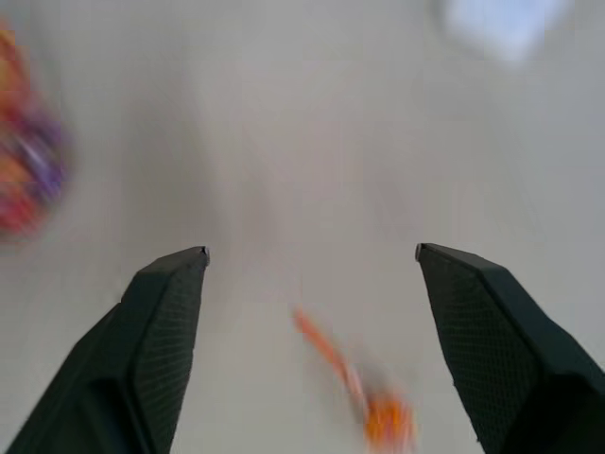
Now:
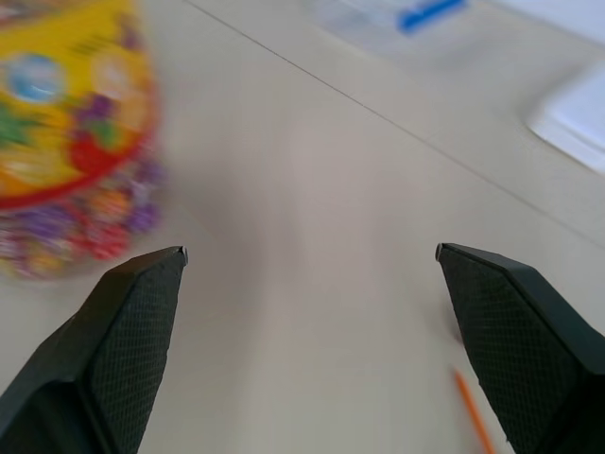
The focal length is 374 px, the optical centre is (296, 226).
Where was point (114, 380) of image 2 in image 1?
on the gripper
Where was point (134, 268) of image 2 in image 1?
on the gripper
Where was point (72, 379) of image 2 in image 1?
on the gripper
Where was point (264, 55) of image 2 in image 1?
out of view
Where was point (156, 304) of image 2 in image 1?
on the gripper
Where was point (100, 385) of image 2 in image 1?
on the gripper
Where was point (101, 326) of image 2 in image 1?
on the gripper
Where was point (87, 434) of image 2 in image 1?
on the gripper
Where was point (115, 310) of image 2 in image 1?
on the gripper
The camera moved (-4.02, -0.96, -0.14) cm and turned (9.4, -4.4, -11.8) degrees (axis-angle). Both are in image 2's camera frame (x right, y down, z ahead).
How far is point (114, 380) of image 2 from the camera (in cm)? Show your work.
In image 1: it moves with the camera, so can't triangulate
Estimated depth ≈ 6.2 cm
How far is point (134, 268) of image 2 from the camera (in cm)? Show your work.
In image 1: it moves with the camera, so can't triangulate
Estimated depth ≈ 7.7 cm
